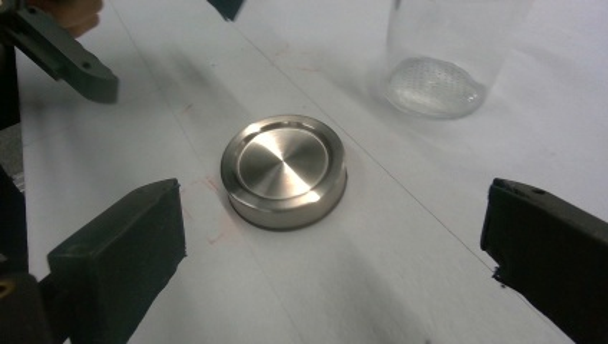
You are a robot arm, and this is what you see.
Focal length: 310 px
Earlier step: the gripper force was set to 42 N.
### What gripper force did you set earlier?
42 N

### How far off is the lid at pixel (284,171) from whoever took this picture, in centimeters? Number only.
17.4

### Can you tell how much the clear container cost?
No, I can't tell its price from the image

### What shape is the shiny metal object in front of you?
Round, like a disc

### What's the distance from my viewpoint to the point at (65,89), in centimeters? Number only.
26.6

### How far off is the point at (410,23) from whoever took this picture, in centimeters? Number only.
18.8

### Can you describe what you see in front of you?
A round, shiny metal lid lies on a white surface between two dark gripper fingers, with a clear container behind it and part of another gripper at the upper left.

